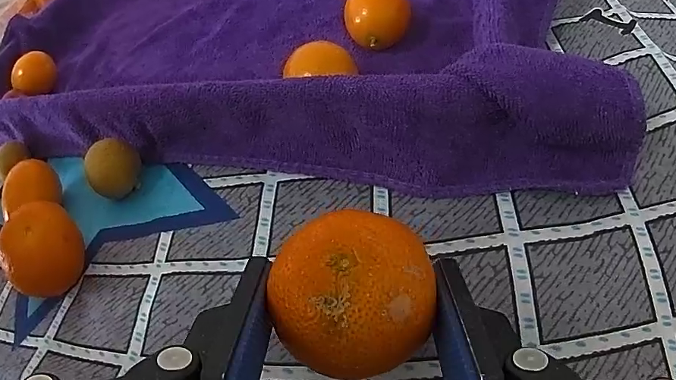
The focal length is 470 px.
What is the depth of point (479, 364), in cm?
7.3
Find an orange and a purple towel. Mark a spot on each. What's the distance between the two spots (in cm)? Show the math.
Orange: pixel (353, 280), depth ≈ 9.3 cm
Purple towel: pixel (172, 37), depth ≈ 27.1 cm
Offset across the image ≈ 14.9 cm
Depth offset = 27.1 - 9.3 = 17.8 cm
Straight-line distance = √(offset across the image² + depth offset²) = √(14.9² + 17.8²) = 23.2 cm
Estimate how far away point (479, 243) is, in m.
0.143
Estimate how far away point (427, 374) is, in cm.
11.9
